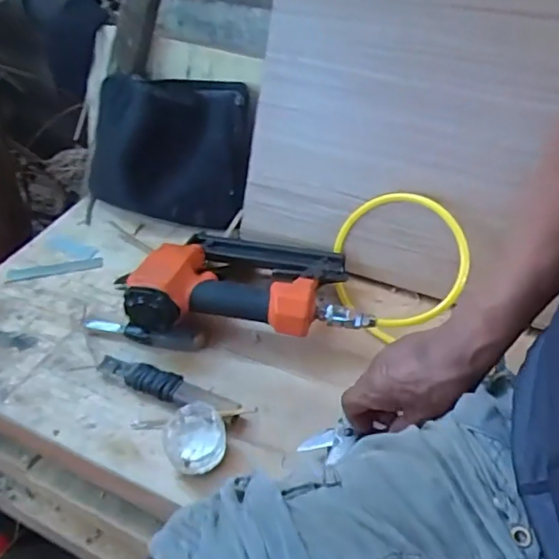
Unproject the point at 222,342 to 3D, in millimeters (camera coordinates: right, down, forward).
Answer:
(-63, 70, 592)

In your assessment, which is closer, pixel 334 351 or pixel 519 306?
pixel 519 306

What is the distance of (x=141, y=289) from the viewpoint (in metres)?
0.546

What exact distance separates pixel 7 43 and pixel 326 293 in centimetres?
102.9

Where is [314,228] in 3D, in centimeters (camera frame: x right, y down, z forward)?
(4.3, -6.2, 65.5)

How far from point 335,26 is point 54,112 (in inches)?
38.65

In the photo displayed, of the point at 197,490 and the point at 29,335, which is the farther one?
the point at 29,335

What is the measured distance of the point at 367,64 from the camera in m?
0.578

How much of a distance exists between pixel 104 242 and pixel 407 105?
0.423 meters

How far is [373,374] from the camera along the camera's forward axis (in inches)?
17.29

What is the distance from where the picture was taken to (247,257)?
63.6 cm

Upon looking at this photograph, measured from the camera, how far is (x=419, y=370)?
41.8 centimetres

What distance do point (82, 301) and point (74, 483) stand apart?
0.209m

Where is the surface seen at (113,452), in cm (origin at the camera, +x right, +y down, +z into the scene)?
(-15.4, 16.1, 49.9)

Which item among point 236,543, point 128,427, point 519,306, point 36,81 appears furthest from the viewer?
point 36,81

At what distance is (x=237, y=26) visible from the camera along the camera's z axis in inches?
30.55

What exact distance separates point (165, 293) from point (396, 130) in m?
0.303

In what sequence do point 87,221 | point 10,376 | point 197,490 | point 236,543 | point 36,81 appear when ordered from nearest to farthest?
point 236,543
point 197,490
point 10,376
point 87,221
point 36,81

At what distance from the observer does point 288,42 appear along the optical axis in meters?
0.612

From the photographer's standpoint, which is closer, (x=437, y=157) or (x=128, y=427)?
(x=128, y=427)

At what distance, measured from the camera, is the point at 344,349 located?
1.861ft

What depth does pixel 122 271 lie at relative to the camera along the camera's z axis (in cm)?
67.3

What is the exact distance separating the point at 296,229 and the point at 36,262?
34.2 cm
